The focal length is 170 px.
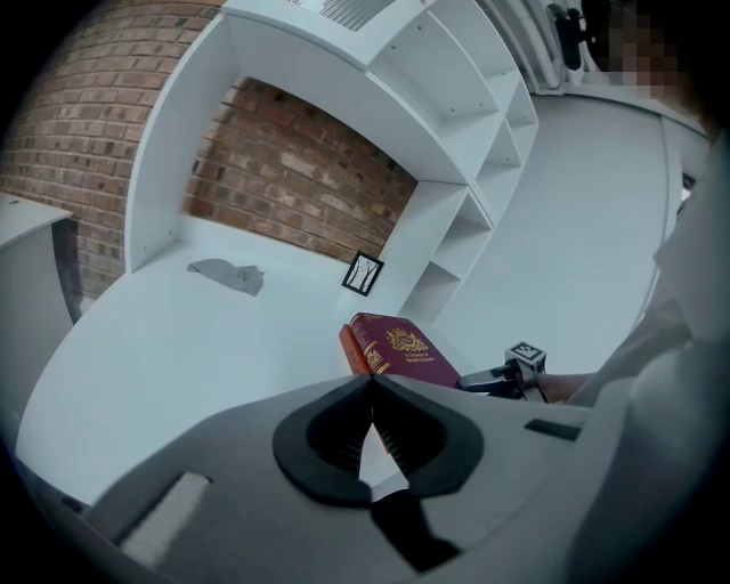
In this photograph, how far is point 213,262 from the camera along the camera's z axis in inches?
12.57

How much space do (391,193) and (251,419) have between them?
772 millimetres

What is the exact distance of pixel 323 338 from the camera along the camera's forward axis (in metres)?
0.353

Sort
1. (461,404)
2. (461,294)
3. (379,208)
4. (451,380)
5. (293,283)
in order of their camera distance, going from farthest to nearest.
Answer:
(461,294) > (379,208) > (293,283) > (451,380) > (461,404)

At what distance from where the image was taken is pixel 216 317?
0.243 meters

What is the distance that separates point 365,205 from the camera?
64.2cm

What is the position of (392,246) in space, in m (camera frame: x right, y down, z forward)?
(0.090, -0.166, 0.641)

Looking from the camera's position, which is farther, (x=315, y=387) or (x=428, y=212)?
(x=428, y=212)

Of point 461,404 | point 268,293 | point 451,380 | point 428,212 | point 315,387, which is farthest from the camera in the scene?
point 428,212

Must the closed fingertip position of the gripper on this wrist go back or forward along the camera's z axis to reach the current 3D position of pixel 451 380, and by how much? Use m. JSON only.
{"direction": "forward", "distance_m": 0.156}

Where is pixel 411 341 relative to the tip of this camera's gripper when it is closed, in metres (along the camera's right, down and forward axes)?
(0.076, 0.049, 0.223)

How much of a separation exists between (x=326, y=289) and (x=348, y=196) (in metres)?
0.353

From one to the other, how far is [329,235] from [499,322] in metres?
0.939

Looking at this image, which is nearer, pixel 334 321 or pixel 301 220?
pixel 334 321

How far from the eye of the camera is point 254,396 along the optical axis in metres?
0.179

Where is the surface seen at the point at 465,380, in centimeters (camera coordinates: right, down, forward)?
(16.5, 15.4, 25.3)

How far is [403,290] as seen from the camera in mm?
567

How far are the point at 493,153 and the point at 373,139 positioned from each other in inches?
21.88

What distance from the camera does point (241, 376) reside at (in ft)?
0.625

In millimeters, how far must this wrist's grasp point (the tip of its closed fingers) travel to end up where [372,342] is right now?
182

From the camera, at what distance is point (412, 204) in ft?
1.973

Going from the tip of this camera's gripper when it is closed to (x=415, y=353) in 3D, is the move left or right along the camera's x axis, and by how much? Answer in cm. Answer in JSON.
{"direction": "right", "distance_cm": 7.8}

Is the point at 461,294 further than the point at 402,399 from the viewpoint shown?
Yes

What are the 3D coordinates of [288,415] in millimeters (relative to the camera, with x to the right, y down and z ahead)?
(-33, 50, 57)

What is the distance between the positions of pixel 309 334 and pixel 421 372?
22.7 cm

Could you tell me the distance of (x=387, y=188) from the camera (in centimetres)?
63.9

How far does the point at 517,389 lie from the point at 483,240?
1.958 ft
